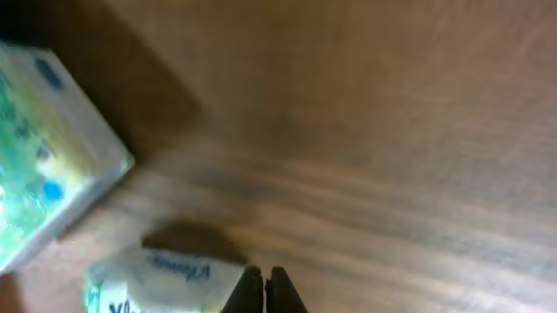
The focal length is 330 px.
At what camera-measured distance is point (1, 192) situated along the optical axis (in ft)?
0.316

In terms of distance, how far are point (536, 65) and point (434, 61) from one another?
0.96 inches

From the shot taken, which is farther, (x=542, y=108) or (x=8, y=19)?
(x=8, y=19)

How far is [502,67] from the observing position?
90mm

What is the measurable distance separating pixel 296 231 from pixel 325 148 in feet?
0.103

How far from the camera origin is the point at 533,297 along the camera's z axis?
0.340 feet

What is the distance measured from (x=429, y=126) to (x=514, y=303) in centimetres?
6.4

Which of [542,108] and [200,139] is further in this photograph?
[200,139]

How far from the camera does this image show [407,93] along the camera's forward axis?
0.096 meters

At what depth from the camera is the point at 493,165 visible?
0.316 feet

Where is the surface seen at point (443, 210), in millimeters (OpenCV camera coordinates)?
(50, 16, 102)

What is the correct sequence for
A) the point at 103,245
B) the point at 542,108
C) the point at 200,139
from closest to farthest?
the point at 542,108 < the point at 200,139 < the point at 103,245

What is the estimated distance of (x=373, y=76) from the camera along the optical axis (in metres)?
0.097

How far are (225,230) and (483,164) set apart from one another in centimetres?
8.6

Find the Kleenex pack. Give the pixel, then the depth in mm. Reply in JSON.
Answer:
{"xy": [161, 305], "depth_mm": 102}

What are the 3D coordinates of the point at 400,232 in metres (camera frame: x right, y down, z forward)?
(0.039, 0.024, 0.107)

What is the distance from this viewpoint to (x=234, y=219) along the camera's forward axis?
0.118 meters

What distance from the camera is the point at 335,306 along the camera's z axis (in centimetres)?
11.9
